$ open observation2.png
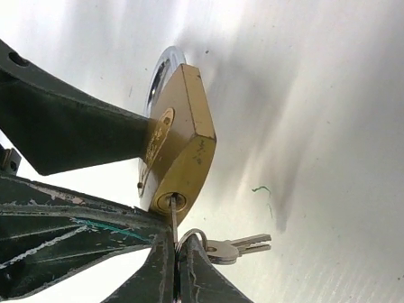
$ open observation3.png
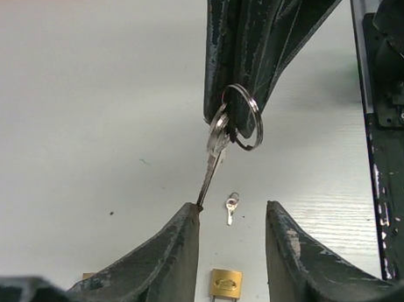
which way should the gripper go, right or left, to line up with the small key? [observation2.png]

Right.

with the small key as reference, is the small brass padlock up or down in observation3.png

Down.

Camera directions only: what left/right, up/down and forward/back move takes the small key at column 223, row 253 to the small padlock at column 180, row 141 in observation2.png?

0.017 meters left, 0.044 meters up, 0.010 meters back.

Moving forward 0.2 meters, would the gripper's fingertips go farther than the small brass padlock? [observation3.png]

Yes.

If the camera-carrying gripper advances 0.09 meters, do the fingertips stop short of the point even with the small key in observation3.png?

Yes.

